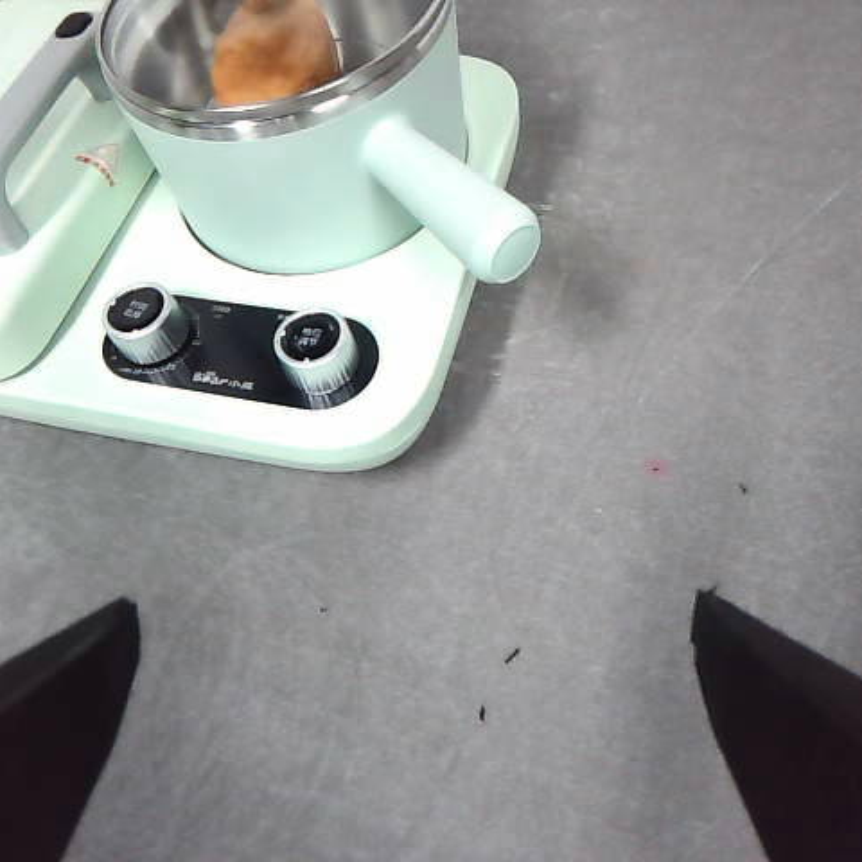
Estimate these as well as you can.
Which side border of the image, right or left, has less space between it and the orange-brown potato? left
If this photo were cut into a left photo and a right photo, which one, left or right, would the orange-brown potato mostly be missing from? right
